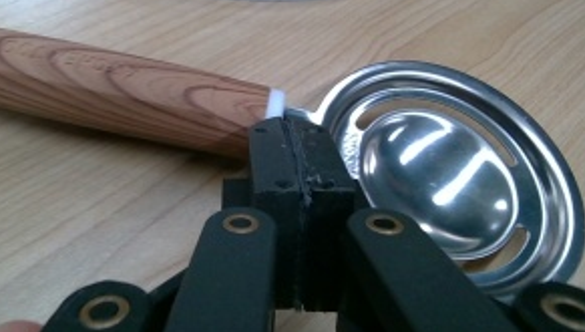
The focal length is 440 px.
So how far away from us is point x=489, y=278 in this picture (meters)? 0.121 m
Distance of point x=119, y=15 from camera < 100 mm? No
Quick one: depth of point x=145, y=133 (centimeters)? 10.6 cm
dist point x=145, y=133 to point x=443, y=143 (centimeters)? 9.0 cm
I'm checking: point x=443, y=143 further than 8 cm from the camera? Yes
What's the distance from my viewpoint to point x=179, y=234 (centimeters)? 10.6 cm
